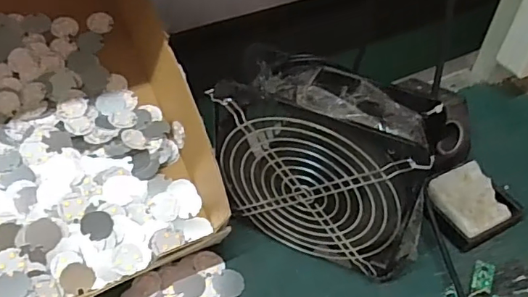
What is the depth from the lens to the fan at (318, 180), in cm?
39.5
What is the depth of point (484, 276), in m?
0.410
